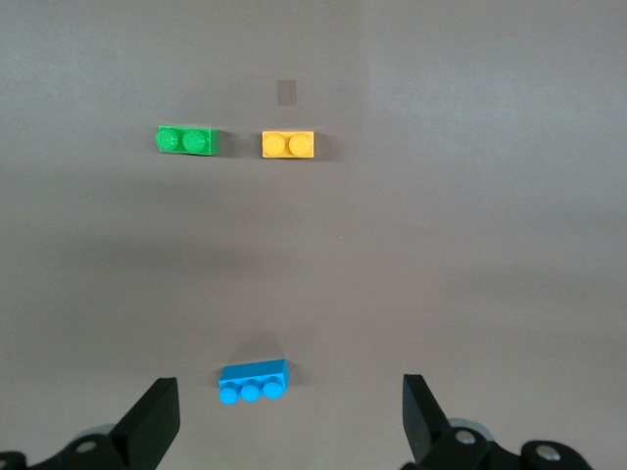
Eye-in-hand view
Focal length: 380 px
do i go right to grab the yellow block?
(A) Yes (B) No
B
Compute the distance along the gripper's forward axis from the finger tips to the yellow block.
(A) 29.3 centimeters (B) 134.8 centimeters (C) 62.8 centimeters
A
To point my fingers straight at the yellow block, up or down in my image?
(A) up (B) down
A
